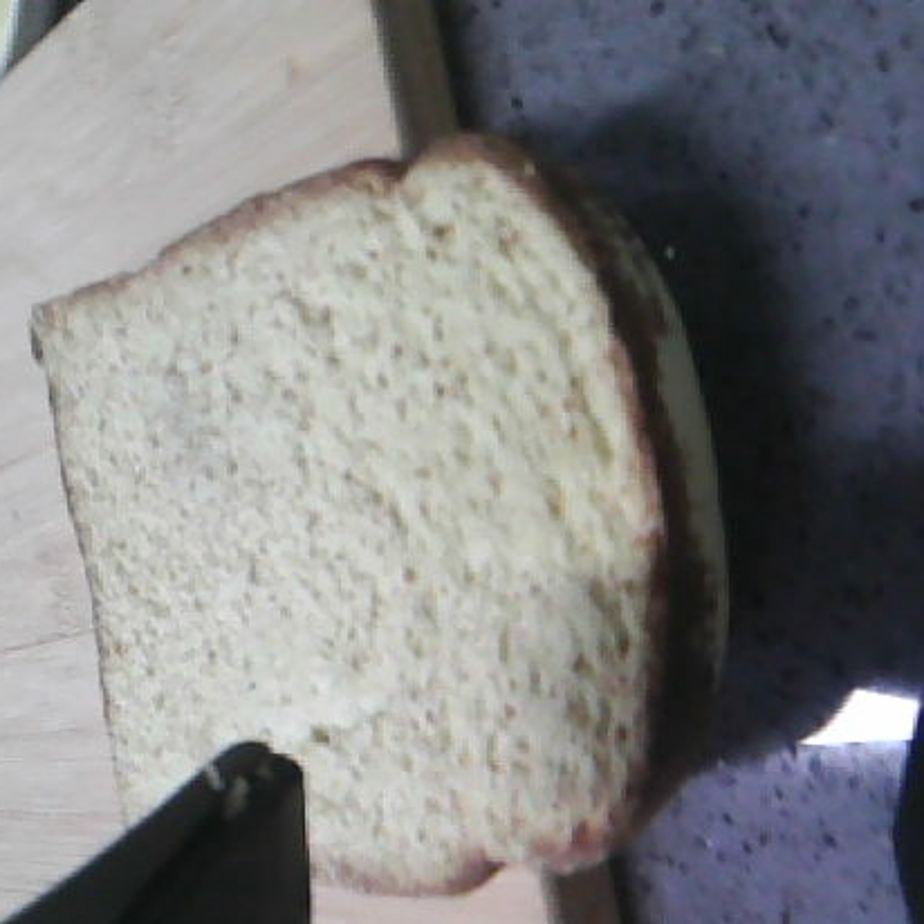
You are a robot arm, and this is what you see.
distance from fingertips to the bread at x=382, y=436:
7.3 centimetres.
